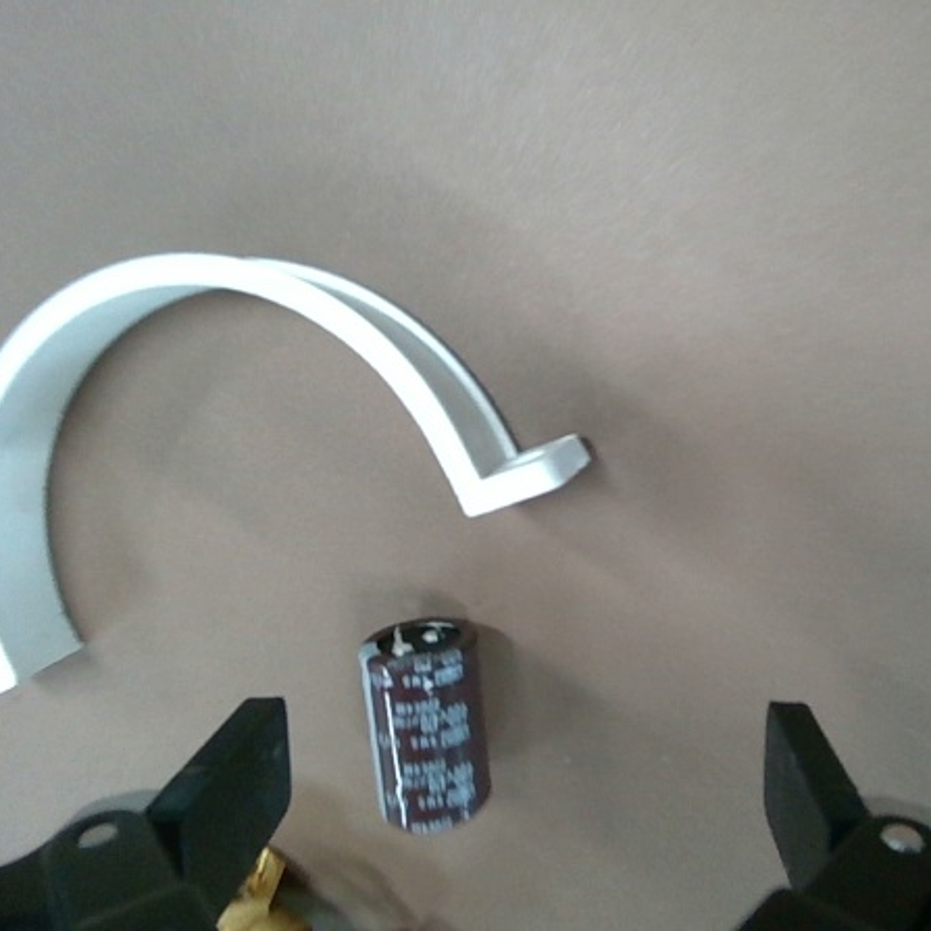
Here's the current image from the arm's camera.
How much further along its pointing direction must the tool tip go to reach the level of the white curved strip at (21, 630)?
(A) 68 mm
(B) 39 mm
A
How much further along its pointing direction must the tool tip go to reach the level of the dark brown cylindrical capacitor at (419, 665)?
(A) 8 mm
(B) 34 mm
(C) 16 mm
B
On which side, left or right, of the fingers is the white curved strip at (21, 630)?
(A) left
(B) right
A
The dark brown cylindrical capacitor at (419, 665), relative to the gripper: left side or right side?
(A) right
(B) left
B
